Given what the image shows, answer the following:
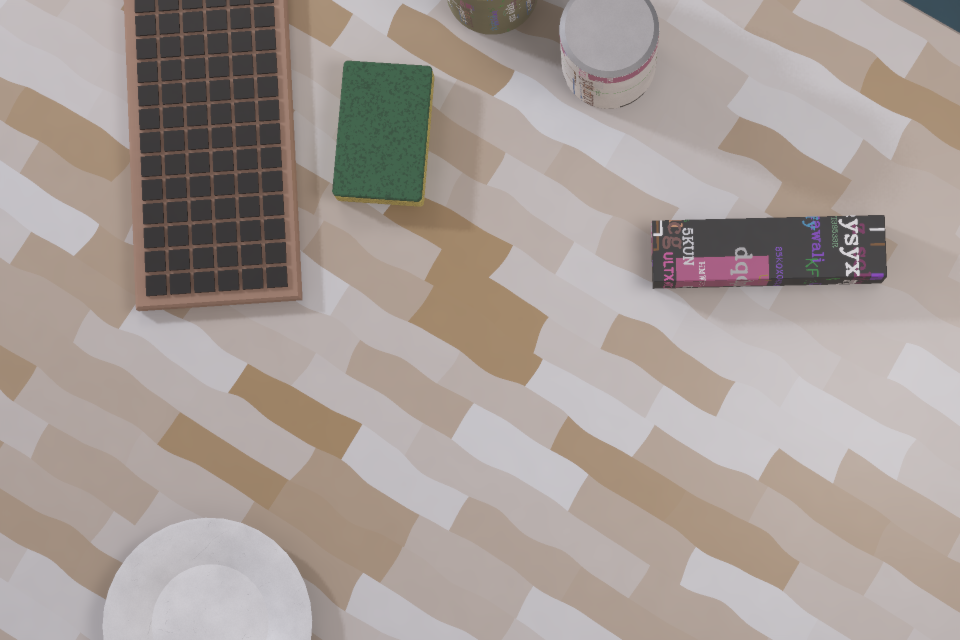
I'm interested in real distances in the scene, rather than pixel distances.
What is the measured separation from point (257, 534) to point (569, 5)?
46.6cm

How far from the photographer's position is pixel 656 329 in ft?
5.609

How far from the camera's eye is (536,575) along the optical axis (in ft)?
5.543

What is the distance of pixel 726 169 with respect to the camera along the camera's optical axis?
1723 mm

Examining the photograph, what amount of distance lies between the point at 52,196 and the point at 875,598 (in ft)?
2.346

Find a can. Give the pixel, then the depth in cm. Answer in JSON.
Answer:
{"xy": [609, 50], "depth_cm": 162.8}

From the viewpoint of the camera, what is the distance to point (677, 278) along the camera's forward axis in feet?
5.504

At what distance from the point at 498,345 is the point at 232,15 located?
1.104 ft

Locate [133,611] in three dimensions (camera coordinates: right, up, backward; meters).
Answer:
(-0.266, -0.224, -1.692)

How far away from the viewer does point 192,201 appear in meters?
1.726

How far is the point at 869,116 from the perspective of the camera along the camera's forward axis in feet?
5.651

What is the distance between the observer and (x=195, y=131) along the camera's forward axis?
1.733 metres

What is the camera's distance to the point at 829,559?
1.679 m

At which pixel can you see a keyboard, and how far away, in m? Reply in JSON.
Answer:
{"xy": [212, 153], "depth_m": 1.730}

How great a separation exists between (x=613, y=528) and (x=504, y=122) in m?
0.330

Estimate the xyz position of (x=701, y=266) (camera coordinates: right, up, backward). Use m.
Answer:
(0.169, 0.041, -1.678)
